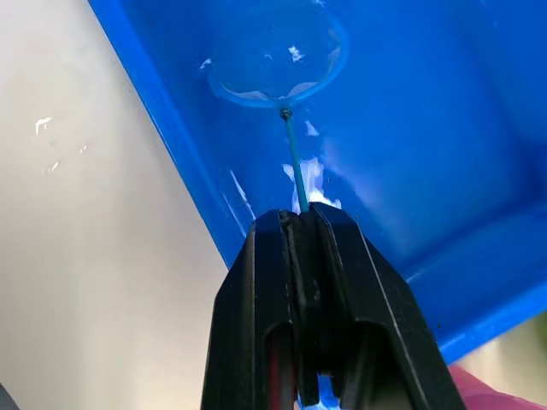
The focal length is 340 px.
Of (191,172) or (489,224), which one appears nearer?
(191,172)

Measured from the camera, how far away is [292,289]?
62 mm

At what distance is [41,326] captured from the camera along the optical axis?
0.168m

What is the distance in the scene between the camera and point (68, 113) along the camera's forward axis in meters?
0.171

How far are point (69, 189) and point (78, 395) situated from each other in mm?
106

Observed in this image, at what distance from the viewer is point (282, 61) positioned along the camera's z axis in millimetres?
154

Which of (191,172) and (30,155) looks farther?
(30,155)

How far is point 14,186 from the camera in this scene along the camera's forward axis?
0.554 feet

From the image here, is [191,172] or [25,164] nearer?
[191,172]

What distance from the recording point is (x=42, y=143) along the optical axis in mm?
170

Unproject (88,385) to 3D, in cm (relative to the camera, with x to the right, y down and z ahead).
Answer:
(-9.6, 9.5, 17.1)

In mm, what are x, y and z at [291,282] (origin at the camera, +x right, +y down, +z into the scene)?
(3, 15, 63)

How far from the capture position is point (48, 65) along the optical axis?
0.170m

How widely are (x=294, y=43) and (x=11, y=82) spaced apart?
145 mm

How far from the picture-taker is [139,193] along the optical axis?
17.2cm

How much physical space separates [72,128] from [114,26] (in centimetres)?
7.5

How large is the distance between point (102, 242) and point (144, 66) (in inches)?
3.89
